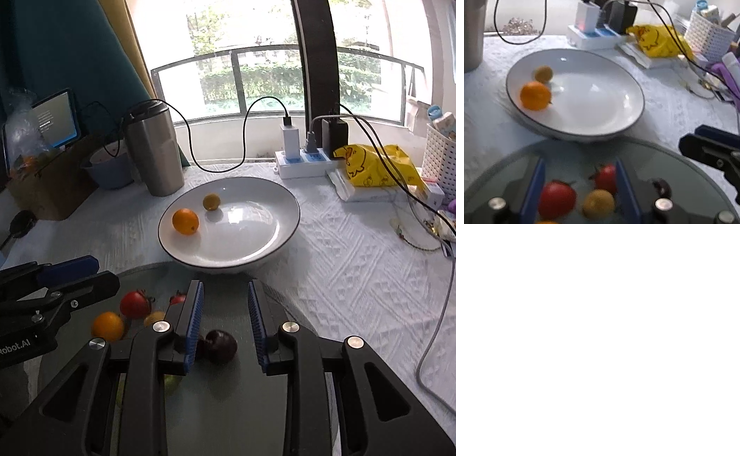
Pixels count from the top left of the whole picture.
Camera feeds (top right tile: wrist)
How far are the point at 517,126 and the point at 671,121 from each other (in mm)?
211

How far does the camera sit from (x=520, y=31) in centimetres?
145.7

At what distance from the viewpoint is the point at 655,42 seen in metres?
0.387

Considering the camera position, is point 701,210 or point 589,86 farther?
point 589,86

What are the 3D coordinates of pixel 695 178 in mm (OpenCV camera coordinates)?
(113, 79, 232)

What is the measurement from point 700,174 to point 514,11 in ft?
5.798

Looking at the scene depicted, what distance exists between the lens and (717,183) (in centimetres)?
23.5

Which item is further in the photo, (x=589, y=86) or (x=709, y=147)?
(x=589, y=86)

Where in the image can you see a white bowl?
[597, 101]

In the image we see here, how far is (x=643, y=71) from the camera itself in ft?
1.273

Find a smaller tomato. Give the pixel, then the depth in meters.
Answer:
(606, 177), 0.179 meters

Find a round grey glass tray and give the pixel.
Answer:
[685,199]

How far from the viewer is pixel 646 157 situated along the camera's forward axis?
24.0 centimetres

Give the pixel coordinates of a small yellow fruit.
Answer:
[543, 73]

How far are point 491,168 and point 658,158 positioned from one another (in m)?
0.182

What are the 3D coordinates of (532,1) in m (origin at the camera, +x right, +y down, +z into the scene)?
(-0.556, -0.920, 1.547)

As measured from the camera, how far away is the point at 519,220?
6.8 centimetres

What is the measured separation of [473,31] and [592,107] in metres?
0.192

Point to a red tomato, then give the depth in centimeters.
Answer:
(557, 199), 15.1 centimeters

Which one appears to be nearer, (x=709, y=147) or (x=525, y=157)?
(x=709, y=147)

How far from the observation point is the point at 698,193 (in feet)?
0.711

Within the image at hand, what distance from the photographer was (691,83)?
1.328 feet
